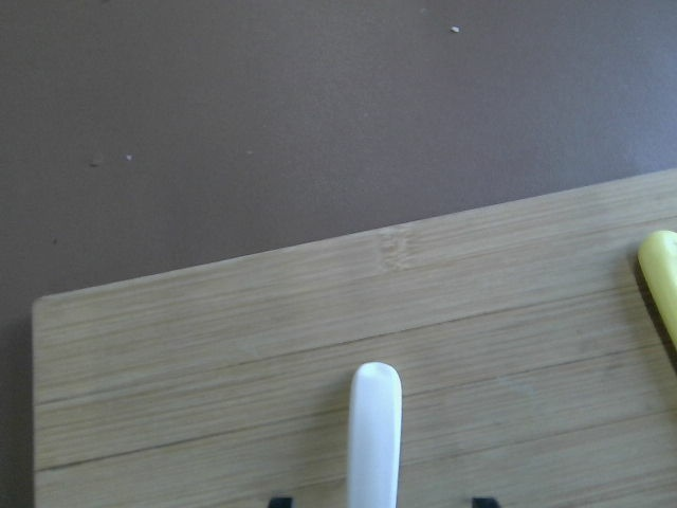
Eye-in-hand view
Q: Camera-to-pixel column 610, row 158 range? Reply in plain English.
A: 0.216 metres from the camera.
Q: What's the distance to pixel column 302, row 282 from the camera position? Reply in plain English.
A: Depth: 0.187 metres.
Q: Pixel column 540, row 447 is it farther from camera than pixel column 633, row 139? Reply YES or NO.
A: NO
Q: What's the camera depth reading for pixel column 62, row 376? Reply in plain English.
A: Roughly 0.180 metres from the viewpoint.
Q: Does pixel column 149, row 339 lie farther from the camera than pixel column 20, row 273? Reply YES or NO.
A: NO
Q: What is the Euclidean distance between pixel column 610, row 158 and pixel column 633, row 139? Reply in plain English.
A: Just about 0.015 metres.
